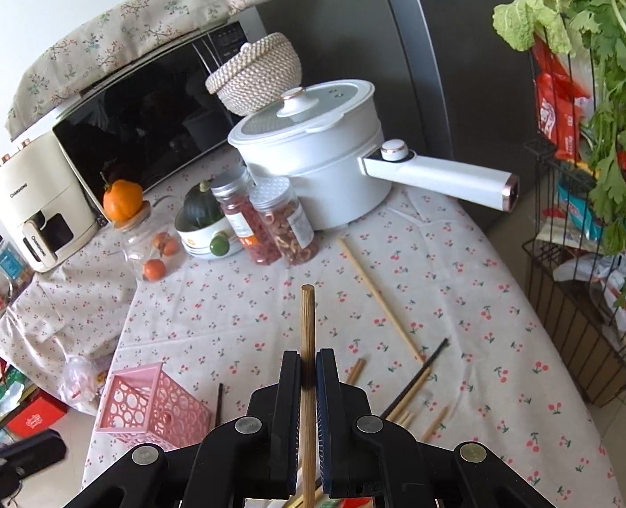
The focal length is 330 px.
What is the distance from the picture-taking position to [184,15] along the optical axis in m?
0.495

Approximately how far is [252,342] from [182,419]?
0.142m

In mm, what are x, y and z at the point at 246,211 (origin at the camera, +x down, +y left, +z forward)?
(-61, 94, 461)

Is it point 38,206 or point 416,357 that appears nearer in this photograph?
point 416,357

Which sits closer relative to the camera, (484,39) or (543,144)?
(543,144)

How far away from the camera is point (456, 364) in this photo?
11.67 inches

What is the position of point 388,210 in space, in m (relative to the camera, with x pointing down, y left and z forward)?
(-0.069, -0.119, 0.515)

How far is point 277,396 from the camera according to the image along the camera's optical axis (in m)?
0.077

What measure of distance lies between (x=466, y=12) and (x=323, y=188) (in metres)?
0.476

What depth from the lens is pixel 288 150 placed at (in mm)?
421

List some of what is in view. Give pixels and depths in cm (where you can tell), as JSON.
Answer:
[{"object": "white pot", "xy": [316, 157], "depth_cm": 42.9}, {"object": "thick wooden stick", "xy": [307, 326]}, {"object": "squash", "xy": [200, 208], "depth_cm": 54.0}, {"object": "microwave", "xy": [137, 117], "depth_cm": 57.2}]

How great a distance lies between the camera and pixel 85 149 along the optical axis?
0.536 metres

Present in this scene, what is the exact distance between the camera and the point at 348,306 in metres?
0.405

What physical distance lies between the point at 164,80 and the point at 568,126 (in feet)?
2.269

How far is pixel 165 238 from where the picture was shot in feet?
2.098

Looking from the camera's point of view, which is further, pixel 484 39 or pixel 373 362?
pixel 484 39

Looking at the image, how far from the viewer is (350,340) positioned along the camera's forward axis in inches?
14.45

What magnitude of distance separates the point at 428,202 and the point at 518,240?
17.57 inches
